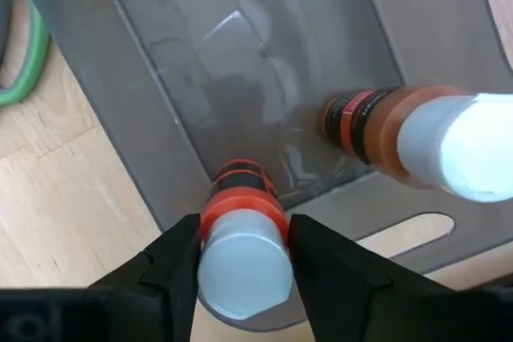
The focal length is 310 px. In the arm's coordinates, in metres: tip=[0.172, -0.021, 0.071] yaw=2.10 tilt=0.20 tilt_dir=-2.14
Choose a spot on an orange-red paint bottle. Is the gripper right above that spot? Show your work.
Orange-red paint bottle: at (241, 271)
Going straight down, the gripper lands at: (244, 223)
Gap right in the image ≈ -0.001 m
Gap up in the image ≈ -0.002 m
Image right, in the arm's axes = (cos(yaw), sin(yaw)) = (cos(2.10), sin(2.10)) = (-0.505, 0.863)
Image up, in the arm's axes = (-sin(yaw), cos(yaw)) = (-0.863, -0.505)
Move = gap right × image right + gap up × image up = -0.001 × (-0.505, 0.863) + (-0.002) × (-0.863, -0.505) = (0.002, 0.000) m
Goal = tip + move = (0.172, -0.021) + (0.002, 0.000) = (0.174, -0.021) m
Length of the move = √(0.002² + 0.000²) = 0.002 m
Lined up (within 0.02 m)? 0.002 < 0.02, so yes
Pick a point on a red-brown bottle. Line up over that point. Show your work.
Red-brown bottle: at (412, 134)
Going straight down, the gripper lands at: (244, 223)
Gap right in the image ≈ 0.046 m
Gap up in the image ≈ 0.033 m
Image right, in the arm's axes = (cos(yaw), sin(yaw)) = (cos(2.10), sin(2.10)) = (-0.505, 0.863)
Image up, in the arm's axes = (-sin(yaw), cos(yaw)) = (-0.863, -0.505)
Move = gap right × image right + gap up × image up = 0.046 × (-0.505, 0.863) + 0.033 × (-0.863, -0.505) = (-0.052, 0.023) m
Goal = tip + move = (0.172, -0.021) + (-0.052, 0.023) = (0.120, 0.002) m
Length of the move = √((-0.052)² + 0.023²) = 0.057 m
Lined up before moving (within 0.02 m)? 0.057 ≥ 0.02, so no
